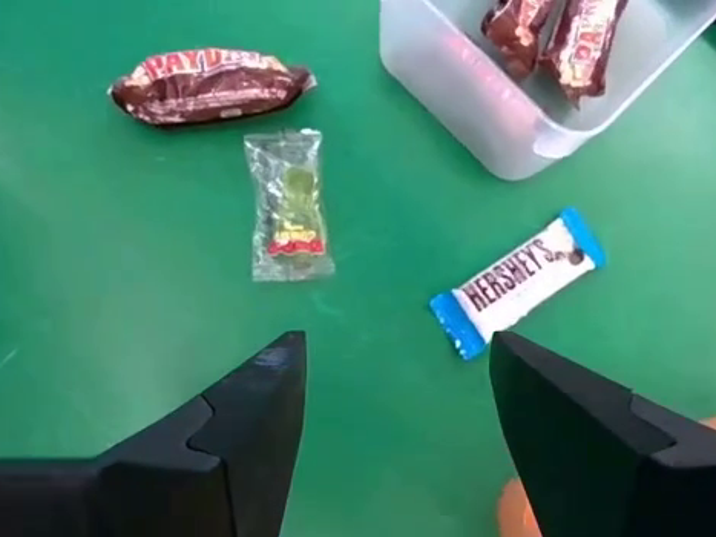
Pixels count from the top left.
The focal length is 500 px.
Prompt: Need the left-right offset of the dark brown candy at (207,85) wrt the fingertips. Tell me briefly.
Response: Approximately 0.084 m left.

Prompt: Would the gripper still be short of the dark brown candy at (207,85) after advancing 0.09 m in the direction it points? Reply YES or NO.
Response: YES

